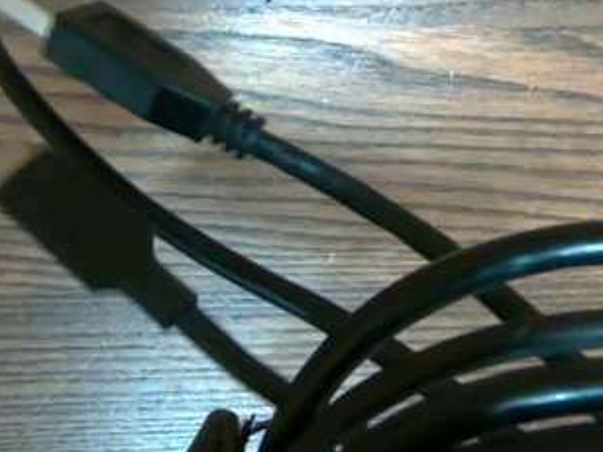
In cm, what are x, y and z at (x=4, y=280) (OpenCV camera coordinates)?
(-7.7, 1.4, 16.2)

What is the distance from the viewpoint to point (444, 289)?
0.091 metres

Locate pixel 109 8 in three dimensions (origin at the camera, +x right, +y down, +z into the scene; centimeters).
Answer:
(-4.4, -5.0, 14.3)

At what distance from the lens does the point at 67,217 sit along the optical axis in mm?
161

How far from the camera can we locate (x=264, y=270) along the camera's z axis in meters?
0.174

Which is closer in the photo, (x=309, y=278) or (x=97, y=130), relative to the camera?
(x=97, y=130)

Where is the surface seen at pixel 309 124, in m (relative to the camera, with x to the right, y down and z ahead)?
(0.002, -0.026, 0.167)

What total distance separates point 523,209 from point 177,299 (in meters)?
0.103

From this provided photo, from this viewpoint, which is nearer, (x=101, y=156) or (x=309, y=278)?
(x=101, y=156)

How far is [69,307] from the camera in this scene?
16.8cm

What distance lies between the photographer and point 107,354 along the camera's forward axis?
0.175m

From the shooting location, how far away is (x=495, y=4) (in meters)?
0.168

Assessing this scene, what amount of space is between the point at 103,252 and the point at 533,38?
0.128 metres

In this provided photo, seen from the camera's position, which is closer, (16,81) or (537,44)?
(16,81)

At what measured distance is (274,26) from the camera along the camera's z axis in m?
0.158

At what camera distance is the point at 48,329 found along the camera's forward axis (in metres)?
0.169

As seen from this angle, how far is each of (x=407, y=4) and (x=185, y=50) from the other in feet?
0.189

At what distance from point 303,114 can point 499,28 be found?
57 millimetres

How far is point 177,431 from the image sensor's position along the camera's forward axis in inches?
7.37

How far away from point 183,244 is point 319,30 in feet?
0.215

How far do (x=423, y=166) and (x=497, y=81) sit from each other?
0.030 meters
